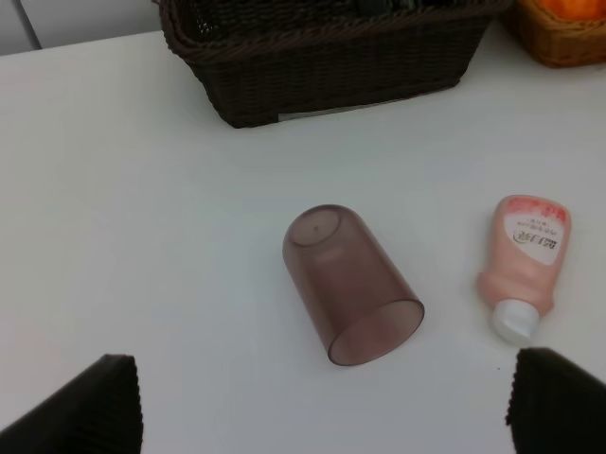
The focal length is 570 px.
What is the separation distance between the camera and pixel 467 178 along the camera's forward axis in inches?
18.02

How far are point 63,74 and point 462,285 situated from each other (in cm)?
42.3

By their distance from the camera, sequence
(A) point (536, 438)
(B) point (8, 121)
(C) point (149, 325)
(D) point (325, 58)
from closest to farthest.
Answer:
(A) point (536, 438) → (C) point (149, 325) → (D) point (325, 58) → (B) point (8, 121)

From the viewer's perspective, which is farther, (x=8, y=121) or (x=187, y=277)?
(x=8, y=121)

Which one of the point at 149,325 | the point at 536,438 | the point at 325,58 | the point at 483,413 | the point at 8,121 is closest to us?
the point at 536,438

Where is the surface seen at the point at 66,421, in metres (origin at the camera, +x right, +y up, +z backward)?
(-0.038, -0.030, -0.091)

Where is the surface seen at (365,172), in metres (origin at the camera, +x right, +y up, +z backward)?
(0.047, 0.047, -0.465)

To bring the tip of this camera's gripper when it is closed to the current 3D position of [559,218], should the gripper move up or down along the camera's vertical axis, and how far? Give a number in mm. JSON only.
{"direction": "up", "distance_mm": 39}

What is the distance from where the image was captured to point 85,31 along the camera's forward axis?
592mm

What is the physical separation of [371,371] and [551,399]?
0.844ft

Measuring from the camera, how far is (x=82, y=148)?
19.36 inches

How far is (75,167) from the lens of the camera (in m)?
0.477

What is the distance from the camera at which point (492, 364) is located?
0.356 metres

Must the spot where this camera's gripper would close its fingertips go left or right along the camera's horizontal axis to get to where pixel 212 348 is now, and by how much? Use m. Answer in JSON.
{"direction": "left", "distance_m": 0.065}

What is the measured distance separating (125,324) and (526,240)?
267mm

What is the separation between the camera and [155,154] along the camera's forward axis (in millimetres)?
485

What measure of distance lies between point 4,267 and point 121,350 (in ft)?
0.388

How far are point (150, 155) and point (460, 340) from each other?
290 millimetres

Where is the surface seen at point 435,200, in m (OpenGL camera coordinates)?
(0.098, 0.023, -0.444)

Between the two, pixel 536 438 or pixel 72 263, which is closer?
pixel 536 438

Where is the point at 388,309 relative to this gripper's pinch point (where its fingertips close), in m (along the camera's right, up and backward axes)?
(0.045, -0.017, -0.219)

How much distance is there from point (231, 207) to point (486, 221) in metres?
0.193

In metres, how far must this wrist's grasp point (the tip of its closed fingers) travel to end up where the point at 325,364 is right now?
0.242

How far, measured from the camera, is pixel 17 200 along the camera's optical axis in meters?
0.455

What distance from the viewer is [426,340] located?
1.207 feet

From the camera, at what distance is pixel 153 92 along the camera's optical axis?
0.538m
